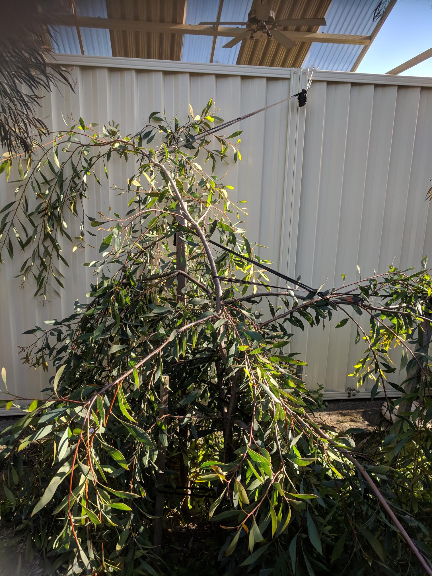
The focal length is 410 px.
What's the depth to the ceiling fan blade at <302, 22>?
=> 12.3 feet
